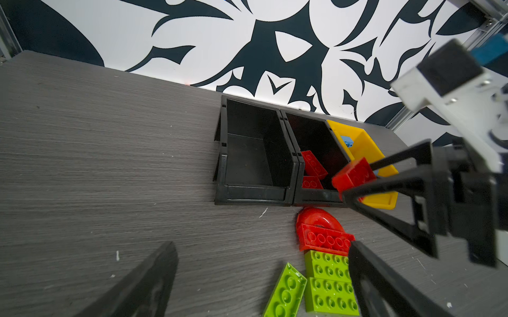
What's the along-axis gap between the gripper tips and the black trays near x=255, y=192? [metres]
Roughly 0.148 metres.
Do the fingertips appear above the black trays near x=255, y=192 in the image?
No.
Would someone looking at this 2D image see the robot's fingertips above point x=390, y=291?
Yes.
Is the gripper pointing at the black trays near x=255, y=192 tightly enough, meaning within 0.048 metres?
No.
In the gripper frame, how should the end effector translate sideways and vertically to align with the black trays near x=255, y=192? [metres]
0.004 metres left / 0.080 metres down.
